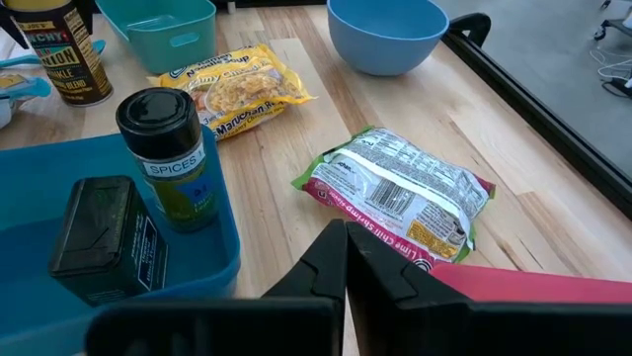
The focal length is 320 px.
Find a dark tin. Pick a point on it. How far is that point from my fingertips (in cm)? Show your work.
Where the fingertips would meet: at (346, 234), depth ≈ 10.9 cm
Dark tin: at (109, 260), depth ≈ 15.2 cm
Forward = object depth - fingertip depth = 15.2 - 10.9 = 4.3 cm
Right of the fingertips ≈ -10.9 cm
Down from the fingertips ≈ 2.0 cm
Straight-line distance = √(forward² + right² + down²) = √(4.3² + (-10.9)² + 2.0²) = 11.9 cm
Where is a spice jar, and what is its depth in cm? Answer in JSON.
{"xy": [156, 115], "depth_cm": 18.5}
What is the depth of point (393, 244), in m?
0.242
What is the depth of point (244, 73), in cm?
32.8
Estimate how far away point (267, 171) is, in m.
0.304
